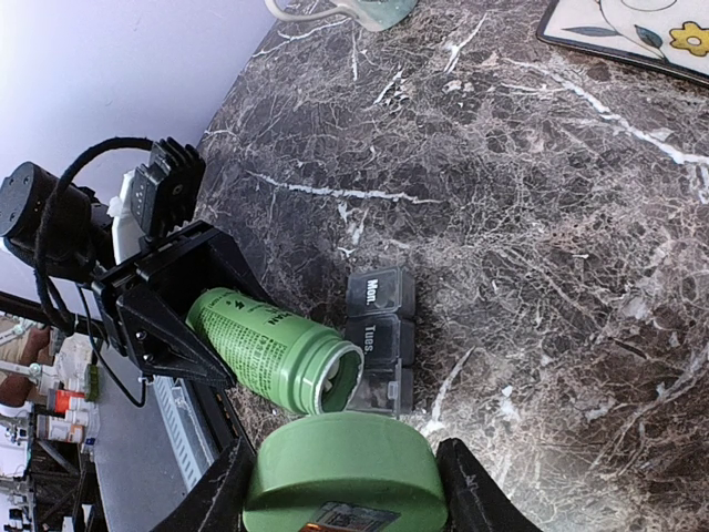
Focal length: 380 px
Query: Tell me if the cream mug is up or down from the green pill bottle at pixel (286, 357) in this photo.
Result: up
Query: The cream mug is the goal; which way does the green pill bottle move relative to the camera: farther or closer?
Result: farther
Query: Horizontally in the image, which side of the green pill bottle is the gripper on?
Result: right
